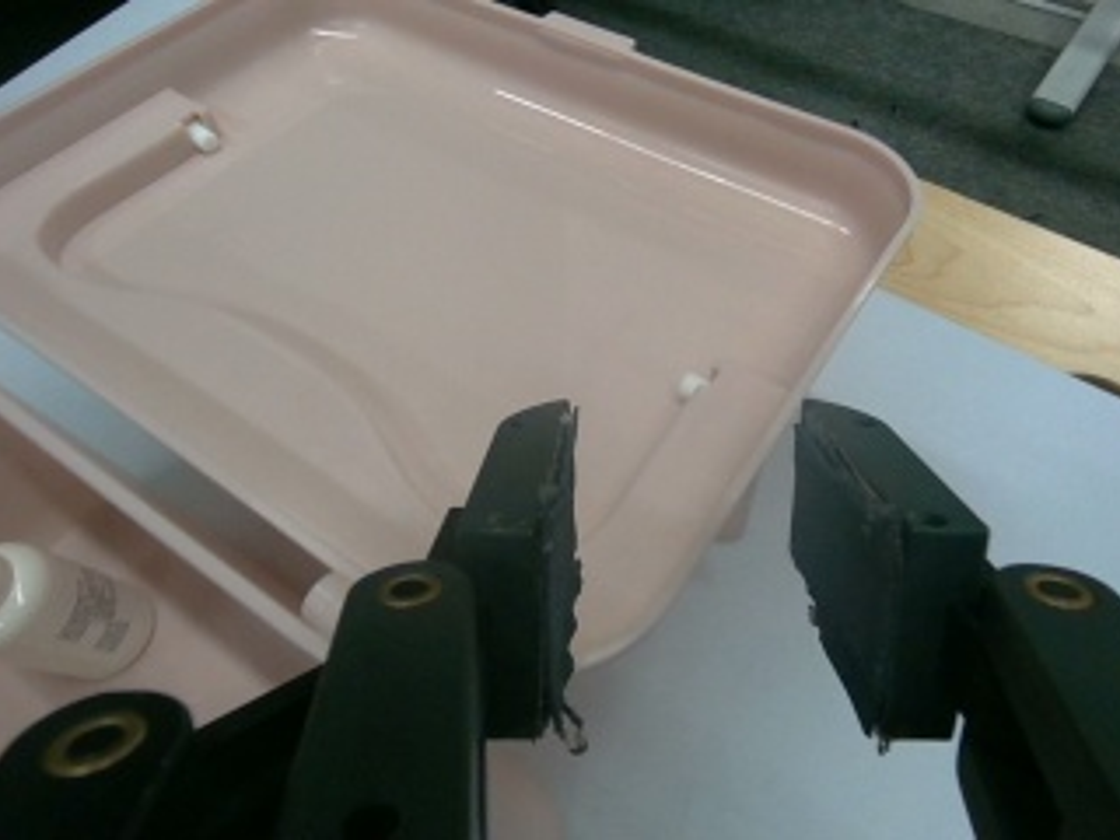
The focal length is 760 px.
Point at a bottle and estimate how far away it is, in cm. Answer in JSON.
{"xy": [22, 607], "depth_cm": 20.2}
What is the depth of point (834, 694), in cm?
22.4
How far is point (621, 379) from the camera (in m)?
0.17
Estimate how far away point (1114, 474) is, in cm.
25.0
